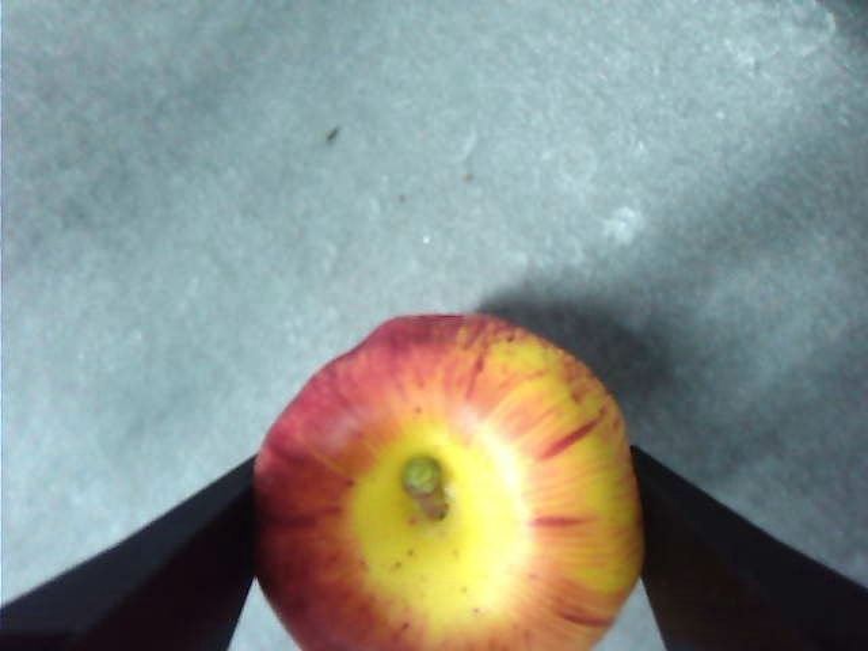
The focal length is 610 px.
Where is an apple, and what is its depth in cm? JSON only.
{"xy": [448, 483], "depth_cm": 9.4}
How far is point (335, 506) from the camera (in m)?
0.091
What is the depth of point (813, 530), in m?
0.134
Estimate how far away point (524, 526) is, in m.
0.089
